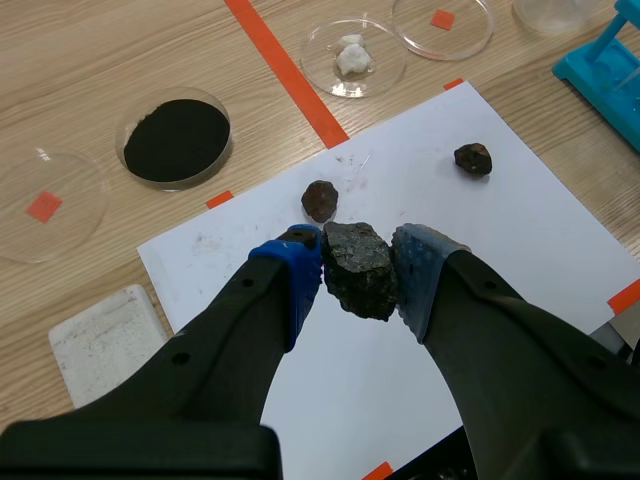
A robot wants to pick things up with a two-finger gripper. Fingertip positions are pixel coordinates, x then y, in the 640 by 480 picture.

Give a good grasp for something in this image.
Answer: [[329, 83], [374, 36]]

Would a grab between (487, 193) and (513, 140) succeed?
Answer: No

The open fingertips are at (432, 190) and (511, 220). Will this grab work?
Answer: No

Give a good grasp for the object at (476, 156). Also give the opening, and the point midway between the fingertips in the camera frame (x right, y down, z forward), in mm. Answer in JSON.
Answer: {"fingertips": [[457, 189], [485, 137]], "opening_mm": 54, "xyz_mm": [111, -63, 294]}

